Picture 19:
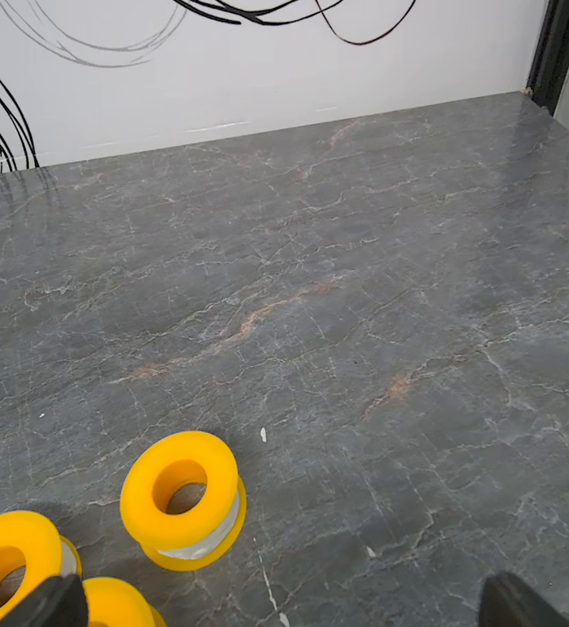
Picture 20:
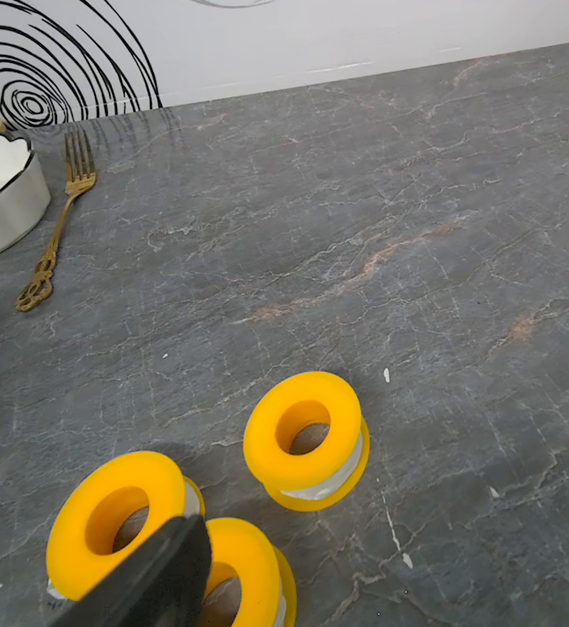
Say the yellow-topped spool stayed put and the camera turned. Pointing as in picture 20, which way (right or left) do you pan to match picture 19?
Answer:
Right
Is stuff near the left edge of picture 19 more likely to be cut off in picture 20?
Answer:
No
